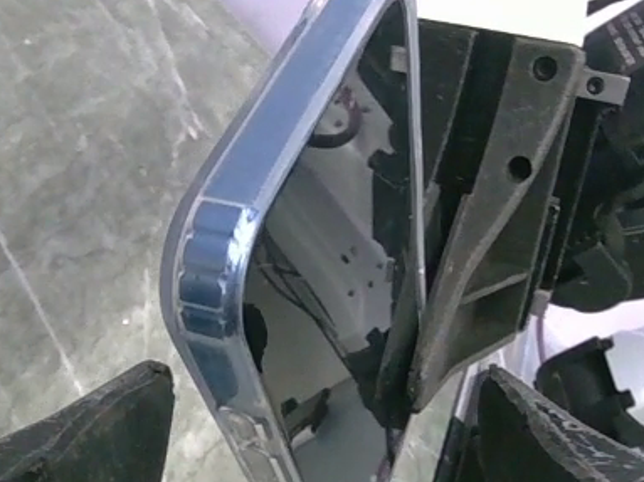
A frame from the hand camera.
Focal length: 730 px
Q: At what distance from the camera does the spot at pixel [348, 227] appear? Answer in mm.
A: Approximately 127mm.
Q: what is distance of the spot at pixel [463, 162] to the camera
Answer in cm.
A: I'd say 23.8cm.
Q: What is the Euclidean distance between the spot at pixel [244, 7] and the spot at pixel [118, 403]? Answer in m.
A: About 0.736m.
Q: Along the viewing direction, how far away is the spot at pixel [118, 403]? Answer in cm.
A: The depth is 11.6cm.
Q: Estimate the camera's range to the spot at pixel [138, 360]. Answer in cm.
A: About 42.8cm from the camera.
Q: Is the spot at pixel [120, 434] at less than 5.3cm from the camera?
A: no
